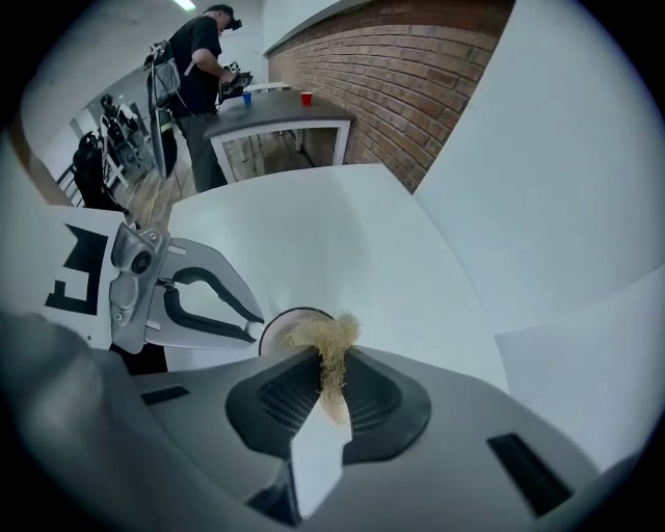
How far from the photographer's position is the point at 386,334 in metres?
0.231

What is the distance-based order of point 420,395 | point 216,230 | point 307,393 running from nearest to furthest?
point 420,395 → point 307,393 → point 216,230

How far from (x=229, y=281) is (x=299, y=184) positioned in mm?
291

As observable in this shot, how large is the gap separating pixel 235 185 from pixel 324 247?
26.5cm

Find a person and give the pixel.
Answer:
[203,62]

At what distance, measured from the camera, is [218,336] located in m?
0.114

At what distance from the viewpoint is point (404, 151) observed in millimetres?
541

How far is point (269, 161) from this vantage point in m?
1.531

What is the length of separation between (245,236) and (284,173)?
20.0 centimetres

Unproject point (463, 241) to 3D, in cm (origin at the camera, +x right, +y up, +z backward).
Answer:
(29.5, 5.4, -29.2)

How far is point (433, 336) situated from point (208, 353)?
1.203ft

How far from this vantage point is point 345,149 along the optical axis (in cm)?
89.8

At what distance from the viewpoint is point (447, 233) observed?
1.075 feet

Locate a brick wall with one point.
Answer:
(416, 62)

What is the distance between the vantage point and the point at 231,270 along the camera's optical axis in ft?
0.438

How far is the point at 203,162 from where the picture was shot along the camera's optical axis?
647 mm

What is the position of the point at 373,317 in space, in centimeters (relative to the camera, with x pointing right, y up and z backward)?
(6.5, -8.3, -23.9)

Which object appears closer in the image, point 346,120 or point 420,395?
point 420,395

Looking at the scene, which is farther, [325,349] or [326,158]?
[326,158]
